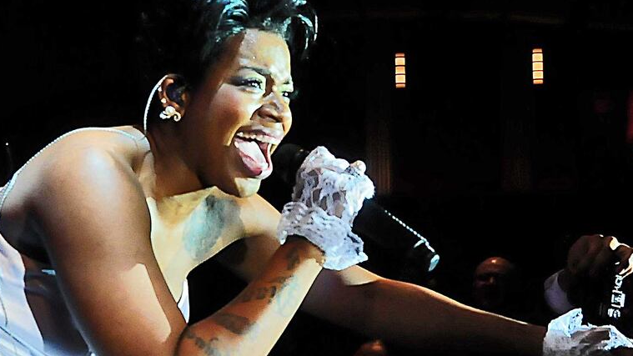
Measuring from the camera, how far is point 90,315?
4.18ft

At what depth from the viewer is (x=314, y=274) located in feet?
4.62

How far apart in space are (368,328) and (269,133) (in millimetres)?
497

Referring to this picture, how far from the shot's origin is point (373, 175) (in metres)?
13.0

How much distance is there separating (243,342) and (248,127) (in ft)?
1.13

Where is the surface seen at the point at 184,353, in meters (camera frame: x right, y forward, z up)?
(-0.17, 1.27, -0.23)

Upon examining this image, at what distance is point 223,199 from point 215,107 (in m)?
0.31

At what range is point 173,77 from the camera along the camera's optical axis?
1520mm

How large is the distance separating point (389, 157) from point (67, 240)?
11.7m

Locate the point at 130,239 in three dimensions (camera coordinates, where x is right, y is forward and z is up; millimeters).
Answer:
(-251, 1308, -83)

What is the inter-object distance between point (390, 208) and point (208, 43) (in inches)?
198

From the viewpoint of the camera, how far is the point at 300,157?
162cm

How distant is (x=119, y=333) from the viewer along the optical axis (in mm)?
1267

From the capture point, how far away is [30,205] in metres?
1.37

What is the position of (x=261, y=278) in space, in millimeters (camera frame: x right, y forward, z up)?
(-79, 1392, -144)

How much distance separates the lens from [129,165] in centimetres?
145

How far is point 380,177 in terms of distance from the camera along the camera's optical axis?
41.8 feet

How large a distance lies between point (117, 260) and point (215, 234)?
492 millimetres
